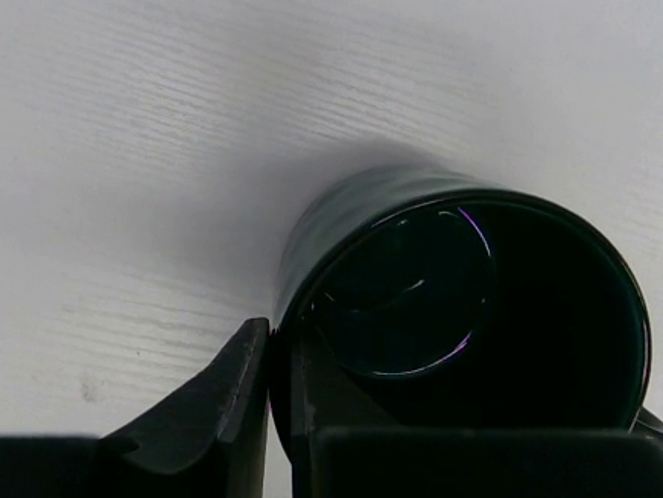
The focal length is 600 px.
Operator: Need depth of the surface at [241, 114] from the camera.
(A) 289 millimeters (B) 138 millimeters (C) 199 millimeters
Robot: (C)
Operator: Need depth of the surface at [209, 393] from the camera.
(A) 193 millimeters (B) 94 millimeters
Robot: (B)
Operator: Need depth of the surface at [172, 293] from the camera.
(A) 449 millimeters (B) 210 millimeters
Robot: (B)
